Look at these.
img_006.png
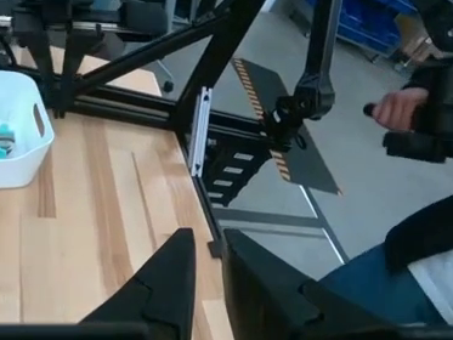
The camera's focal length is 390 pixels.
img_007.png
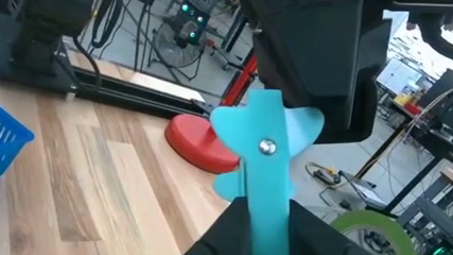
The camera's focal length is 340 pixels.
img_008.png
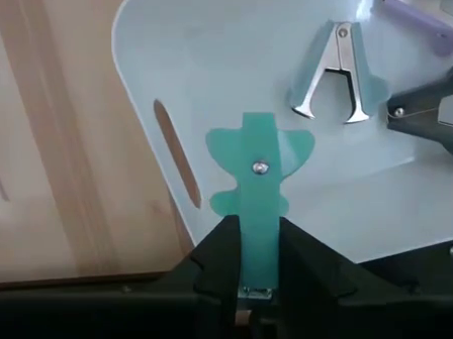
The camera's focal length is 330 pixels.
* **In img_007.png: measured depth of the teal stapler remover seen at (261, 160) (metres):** 0.10
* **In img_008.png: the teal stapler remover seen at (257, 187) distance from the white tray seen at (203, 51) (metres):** 0.13
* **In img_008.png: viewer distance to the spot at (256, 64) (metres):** 0.20
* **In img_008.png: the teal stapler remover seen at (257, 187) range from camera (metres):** 0.10
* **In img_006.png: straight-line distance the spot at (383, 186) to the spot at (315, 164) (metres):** 0.69
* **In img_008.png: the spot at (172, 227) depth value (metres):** 0.24
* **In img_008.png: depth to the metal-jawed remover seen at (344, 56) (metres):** 0.18
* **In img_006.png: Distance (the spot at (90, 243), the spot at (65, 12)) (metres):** 0.28
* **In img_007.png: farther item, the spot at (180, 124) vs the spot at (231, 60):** spot at (231, 60)
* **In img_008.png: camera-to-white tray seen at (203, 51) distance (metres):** 0.20
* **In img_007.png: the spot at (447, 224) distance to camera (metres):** 2.32
